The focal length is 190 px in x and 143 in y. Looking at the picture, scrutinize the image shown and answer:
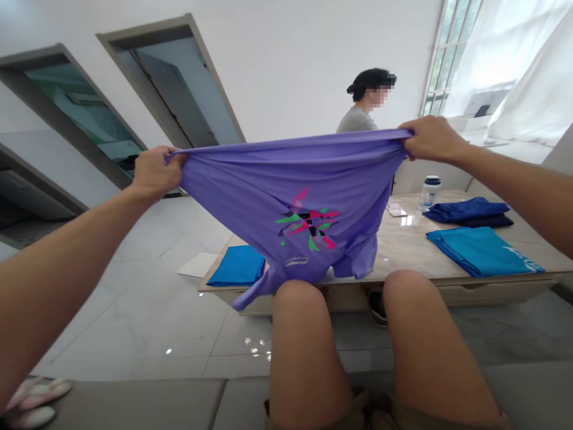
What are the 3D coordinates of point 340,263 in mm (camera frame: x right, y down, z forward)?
(186, 217, 613)

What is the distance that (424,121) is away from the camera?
10.98 inches

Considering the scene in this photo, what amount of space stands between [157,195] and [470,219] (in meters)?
1.046

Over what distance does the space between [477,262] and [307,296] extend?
56.7cm

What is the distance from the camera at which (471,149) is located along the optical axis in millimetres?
219

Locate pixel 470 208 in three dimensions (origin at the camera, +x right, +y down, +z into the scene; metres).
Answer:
(0.794, -0.036, 0.711)

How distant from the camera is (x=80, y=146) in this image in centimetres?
281.5

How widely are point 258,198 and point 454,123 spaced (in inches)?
90.82

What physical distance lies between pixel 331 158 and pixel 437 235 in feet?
2.124

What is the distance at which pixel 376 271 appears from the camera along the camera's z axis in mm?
630

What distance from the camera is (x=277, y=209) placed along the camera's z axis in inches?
17.67

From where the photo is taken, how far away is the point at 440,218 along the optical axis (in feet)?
2.524

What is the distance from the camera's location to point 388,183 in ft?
1.293

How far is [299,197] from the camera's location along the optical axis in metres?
0.430

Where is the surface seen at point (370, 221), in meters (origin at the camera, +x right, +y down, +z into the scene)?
(0.236, 0.023, 0.496)

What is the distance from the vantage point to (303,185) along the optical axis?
1.331 feet

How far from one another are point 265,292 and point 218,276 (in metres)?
0.289
